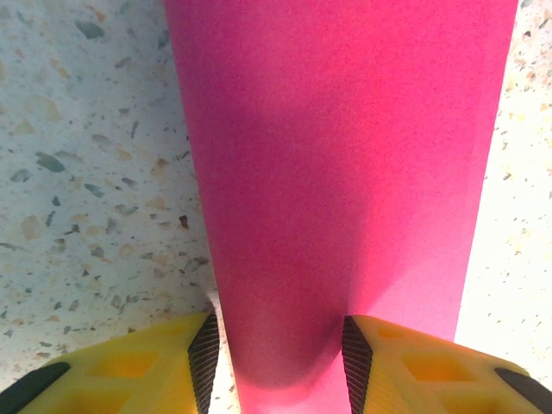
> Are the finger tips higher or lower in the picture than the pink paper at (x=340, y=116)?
lower
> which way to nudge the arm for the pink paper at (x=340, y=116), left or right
right
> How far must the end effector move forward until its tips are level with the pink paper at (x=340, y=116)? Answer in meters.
0.014
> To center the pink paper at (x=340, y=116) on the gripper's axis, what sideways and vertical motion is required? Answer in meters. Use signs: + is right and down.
[0.014, -0.056]
